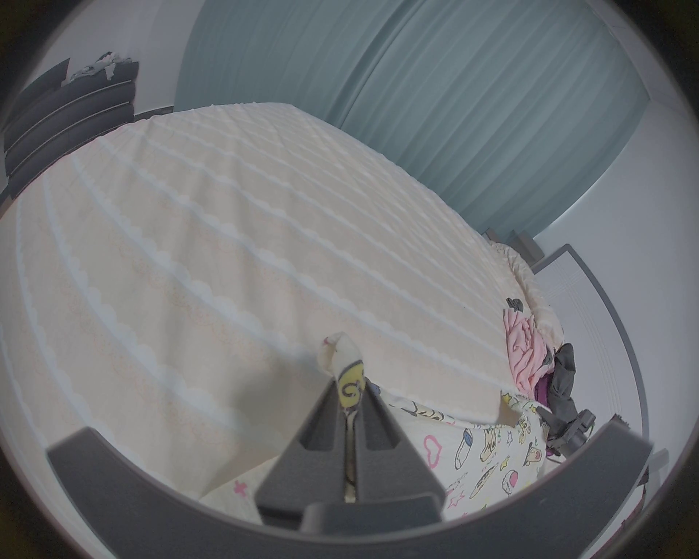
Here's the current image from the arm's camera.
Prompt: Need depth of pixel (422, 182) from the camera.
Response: That's 113.1 centimetres.

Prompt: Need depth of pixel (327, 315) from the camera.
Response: That's 20.4 centimetres.

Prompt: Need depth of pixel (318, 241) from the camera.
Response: That's 26.2 centimetres.

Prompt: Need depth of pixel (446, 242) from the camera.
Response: That's 54.1 centimetres.

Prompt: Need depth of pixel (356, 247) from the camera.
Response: That's 29.7 centimetres.

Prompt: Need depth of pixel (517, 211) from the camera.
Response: That's 113.3 centimetres.

